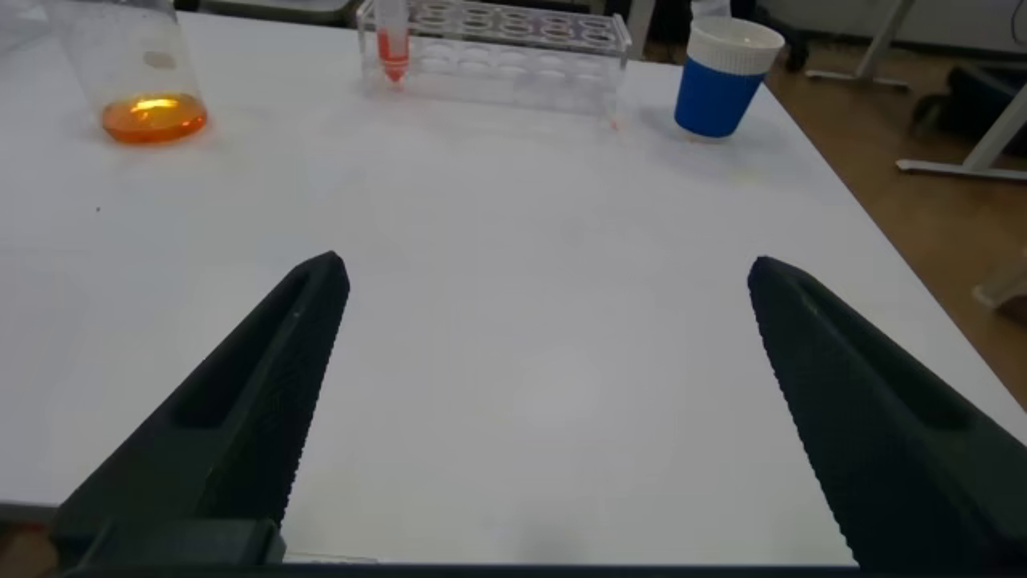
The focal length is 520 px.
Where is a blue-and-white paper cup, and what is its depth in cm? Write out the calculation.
Location: (732, 45)
Endpoints: (684, 71), (758, 86)
Apparent span = sqrt((758 - 684)^2 + (86 - 71)^2) = 76 px
Physical span ≈ 6.3 cm
Distance = focal length * physical span / apparent span = 520 * 6.3 / 76 = 43.1 cm
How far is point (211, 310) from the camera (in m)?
0.291
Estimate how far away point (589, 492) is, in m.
0.237
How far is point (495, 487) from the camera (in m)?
0.235
